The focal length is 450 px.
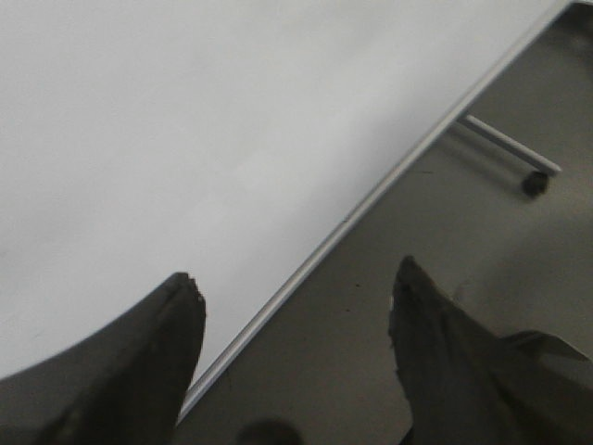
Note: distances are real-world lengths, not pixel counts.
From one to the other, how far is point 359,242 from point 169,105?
92.5 cm

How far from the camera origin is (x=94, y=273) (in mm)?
351

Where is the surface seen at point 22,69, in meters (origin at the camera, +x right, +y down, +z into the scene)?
(-0.171, -0.082, 0.286)

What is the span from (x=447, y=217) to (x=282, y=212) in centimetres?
89.2

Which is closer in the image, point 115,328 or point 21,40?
point 115,328

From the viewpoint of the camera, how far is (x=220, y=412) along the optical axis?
1077 millimetres

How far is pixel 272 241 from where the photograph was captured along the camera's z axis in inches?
17.66

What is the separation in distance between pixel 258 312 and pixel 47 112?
0.271 m

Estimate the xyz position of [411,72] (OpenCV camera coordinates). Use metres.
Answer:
(0.124, -0.140, 0.495)

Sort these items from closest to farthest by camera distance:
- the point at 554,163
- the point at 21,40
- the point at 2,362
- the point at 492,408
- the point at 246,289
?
the point at 492,408 < the point at 21,40 < the point at 2,362 < the point at 246,289 < the point at 554,163

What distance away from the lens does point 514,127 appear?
1.331 metres

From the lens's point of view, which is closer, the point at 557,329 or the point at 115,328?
the point at 115,328

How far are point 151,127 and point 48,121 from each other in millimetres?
68

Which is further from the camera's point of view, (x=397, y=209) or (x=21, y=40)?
(x=397, y=209)

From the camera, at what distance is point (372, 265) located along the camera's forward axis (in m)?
1.188

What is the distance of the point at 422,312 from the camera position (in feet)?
0.325

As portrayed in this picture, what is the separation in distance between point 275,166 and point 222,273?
0.112 m

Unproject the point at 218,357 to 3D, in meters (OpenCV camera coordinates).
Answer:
(-0.078, 0.154, 0.452)

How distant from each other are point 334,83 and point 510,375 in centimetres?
39.1

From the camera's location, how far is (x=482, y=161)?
1.296m

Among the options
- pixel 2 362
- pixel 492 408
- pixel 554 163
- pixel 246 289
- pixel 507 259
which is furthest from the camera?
pixel 554 163

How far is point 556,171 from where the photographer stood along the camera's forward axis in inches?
45.67

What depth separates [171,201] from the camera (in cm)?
37.2
